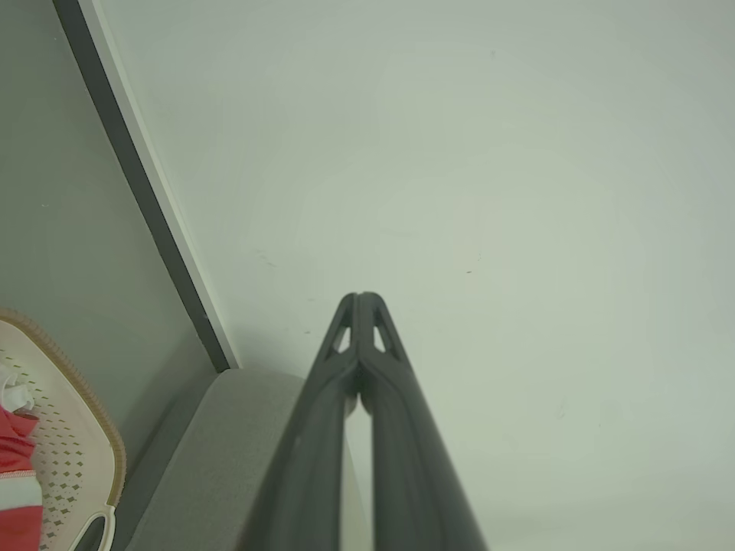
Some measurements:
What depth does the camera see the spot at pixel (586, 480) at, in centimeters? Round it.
It's 89 centimeters away.
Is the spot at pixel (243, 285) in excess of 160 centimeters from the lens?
No.
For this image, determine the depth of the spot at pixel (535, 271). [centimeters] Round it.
Maybe 66 centimeters.
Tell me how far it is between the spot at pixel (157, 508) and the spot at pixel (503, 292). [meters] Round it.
I get 0.66 meters.
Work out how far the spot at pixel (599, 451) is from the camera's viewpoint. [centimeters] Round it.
It's about 84 centimeters away.
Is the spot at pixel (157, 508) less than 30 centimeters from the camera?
No.
